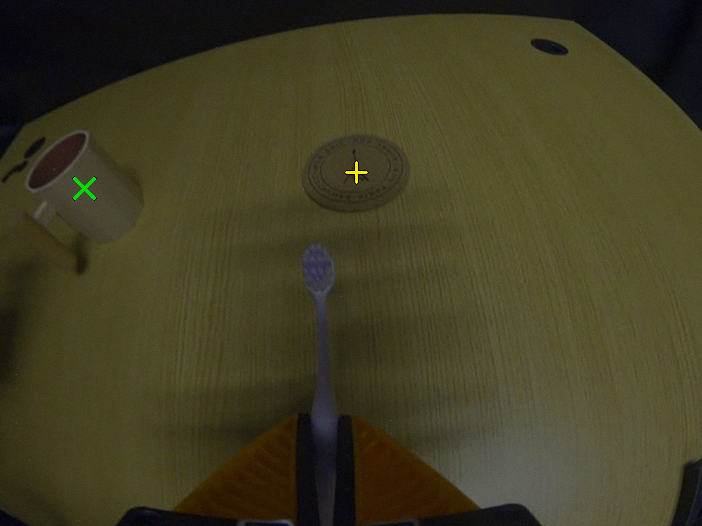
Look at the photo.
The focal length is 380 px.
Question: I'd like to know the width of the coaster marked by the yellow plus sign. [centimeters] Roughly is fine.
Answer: 9 centimeters

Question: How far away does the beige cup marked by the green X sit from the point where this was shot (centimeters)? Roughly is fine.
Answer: 28 centimeters

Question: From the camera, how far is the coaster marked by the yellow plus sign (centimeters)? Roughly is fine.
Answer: 31 centimeters

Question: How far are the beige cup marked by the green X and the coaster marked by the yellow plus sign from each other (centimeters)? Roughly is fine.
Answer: 24 centimeters

